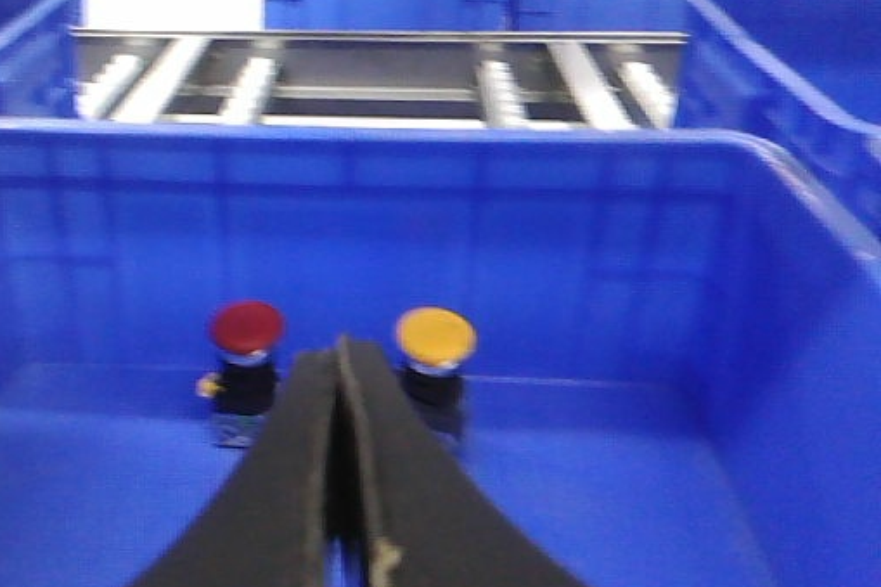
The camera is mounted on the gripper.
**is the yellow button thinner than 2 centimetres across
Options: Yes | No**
No

